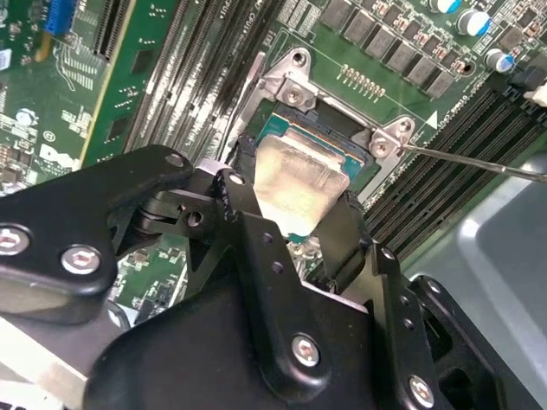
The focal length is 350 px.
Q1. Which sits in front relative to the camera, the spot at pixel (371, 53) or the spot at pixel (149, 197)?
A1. the spot at pixel (149, 197)

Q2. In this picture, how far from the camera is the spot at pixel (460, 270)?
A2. approx. 6.8 inches

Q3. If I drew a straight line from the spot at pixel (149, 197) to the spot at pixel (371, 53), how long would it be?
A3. approx. 3.9 inches

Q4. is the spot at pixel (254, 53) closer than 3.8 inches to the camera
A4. no

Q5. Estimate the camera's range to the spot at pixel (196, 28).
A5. approx. 5.1 inches

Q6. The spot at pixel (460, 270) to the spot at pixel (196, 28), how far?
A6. approx. 6.5 inches

